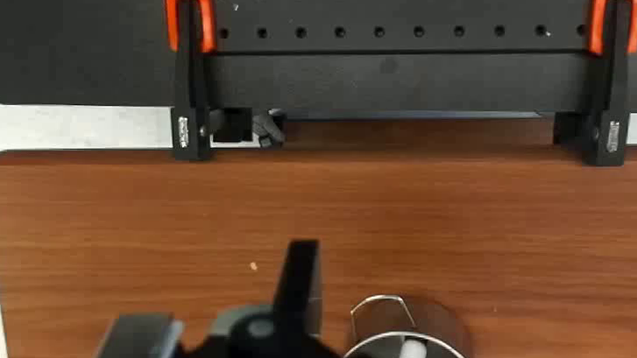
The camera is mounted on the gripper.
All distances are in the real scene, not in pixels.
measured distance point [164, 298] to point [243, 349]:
0.374 metres
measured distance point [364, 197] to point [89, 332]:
0.226 metres
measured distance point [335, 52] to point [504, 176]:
0.138 metres
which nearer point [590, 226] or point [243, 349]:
point [243, 349]
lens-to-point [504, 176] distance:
0.410 metres
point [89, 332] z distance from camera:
0.485 metres
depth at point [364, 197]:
0.429 metres
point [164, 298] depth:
0.468 metres
